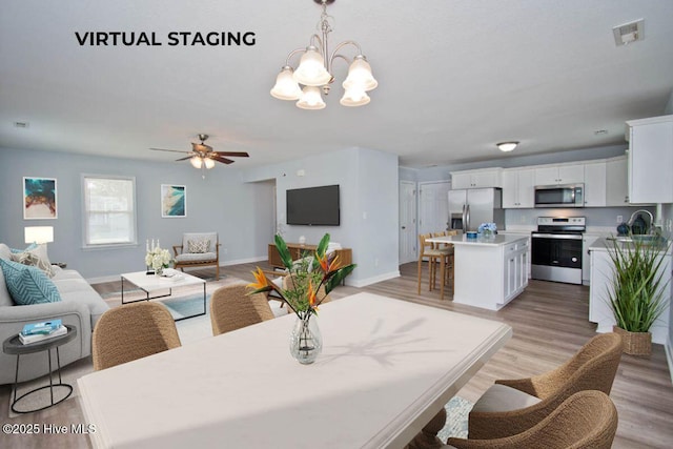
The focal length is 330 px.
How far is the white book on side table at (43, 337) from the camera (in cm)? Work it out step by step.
Opposite edges: (19, 339), (67, 331)
Real size ≈ 32.9 cm
Apparent size = √((67 − 19)² + (339 − 331)²) = 49 px
Distance from the camera = focal length × real size ÷ apparent size = 330 × 32.9 ÷ 49 = 221.6 cm
